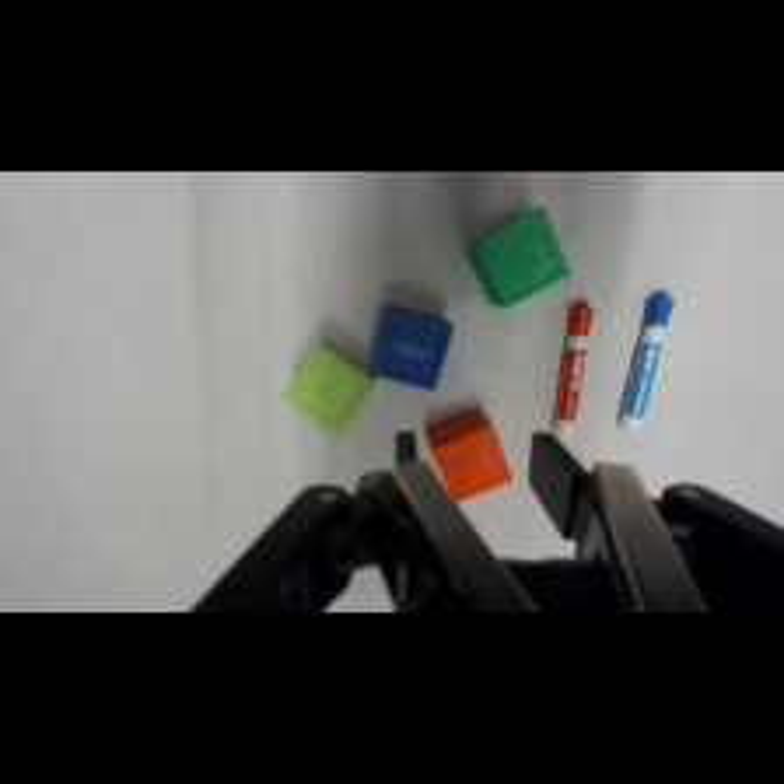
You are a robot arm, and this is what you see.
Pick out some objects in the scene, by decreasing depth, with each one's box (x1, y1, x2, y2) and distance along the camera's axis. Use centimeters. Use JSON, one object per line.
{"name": "red marker", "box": [553, 301, 595, 438], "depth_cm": 37.8}
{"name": "blue marker", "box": [620, 294, 676, 430], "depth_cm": 37.5}
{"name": "orange cube", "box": [427, 410, 514, 500], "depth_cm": 36.6}
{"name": "green cube", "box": [284, 343, 374, 434], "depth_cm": 34.8}
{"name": "blue cube", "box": [371, 304, 455, 392], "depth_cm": 34.1}
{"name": "green cube", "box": [469, 210, 570, 308], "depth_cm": 32.5}

